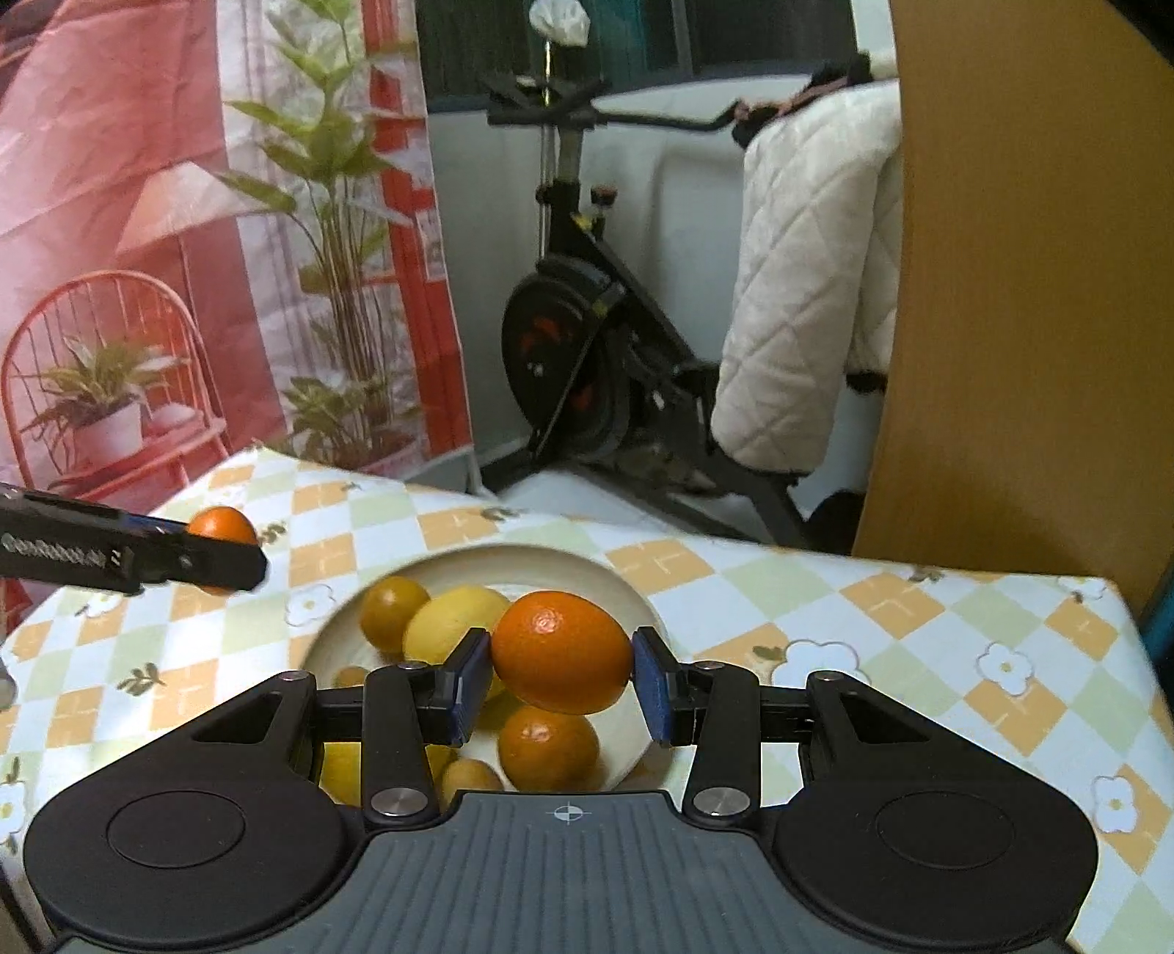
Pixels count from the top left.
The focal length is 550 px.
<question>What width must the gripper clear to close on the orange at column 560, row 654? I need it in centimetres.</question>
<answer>4 cm</answer>
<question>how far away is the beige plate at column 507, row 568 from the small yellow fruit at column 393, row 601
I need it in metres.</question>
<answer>0.08 m</answer>
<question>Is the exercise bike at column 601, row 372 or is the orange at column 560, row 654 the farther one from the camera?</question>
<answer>The exercise bike</answer>
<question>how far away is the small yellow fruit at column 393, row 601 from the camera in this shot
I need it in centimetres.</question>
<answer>28 cm</answer>
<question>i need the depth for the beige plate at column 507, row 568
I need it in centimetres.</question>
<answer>34 cm</answer>
